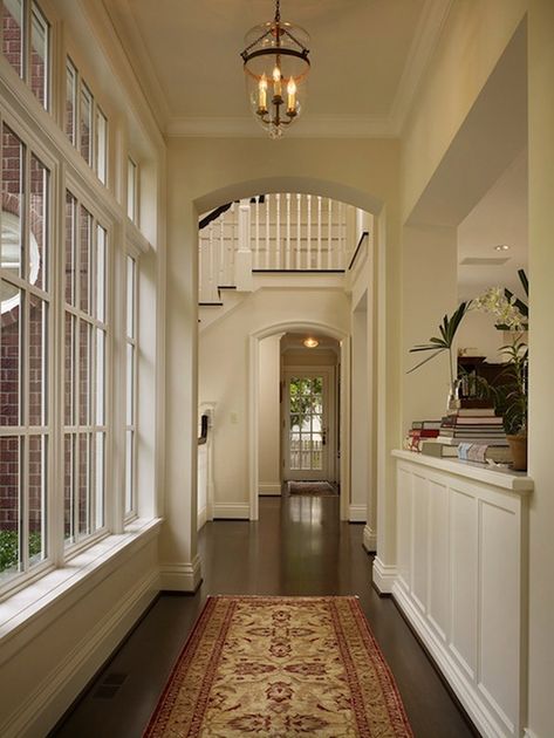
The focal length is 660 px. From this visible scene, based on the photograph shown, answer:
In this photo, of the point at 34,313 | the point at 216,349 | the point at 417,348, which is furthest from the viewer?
the point at 216,349

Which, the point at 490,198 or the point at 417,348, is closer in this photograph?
the point at 417,348

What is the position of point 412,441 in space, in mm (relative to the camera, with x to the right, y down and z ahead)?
(838, 444, 4082)

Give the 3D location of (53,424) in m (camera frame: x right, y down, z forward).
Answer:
(-0.92, 0.23, 2.72)

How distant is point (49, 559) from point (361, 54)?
3.11m

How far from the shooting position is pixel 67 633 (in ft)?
8.92

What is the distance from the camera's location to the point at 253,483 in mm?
7859

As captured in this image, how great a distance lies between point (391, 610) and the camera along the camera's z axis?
13.6 ft

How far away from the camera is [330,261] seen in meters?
8.62

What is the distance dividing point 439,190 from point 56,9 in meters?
2.22

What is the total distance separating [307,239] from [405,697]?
263 inches

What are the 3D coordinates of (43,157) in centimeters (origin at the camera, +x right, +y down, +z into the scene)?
(-94, -85, 266)

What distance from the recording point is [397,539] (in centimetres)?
449

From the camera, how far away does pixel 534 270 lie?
83.4 inches

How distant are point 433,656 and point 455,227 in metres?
2.76

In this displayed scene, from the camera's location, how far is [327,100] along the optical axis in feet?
14.2

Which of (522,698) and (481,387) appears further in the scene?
(481,387)

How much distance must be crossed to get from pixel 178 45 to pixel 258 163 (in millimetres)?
1145

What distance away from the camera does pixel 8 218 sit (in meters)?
2.36

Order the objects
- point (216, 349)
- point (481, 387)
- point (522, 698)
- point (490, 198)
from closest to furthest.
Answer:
point (522, 698), point (481, 387), point (490, 198), point (216, 349)

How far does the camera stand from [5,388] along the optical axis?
2.34 metres

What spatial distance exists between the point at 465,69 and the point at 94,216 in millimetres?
1924

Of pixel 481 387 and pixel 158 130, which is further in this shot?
pixel 158 130
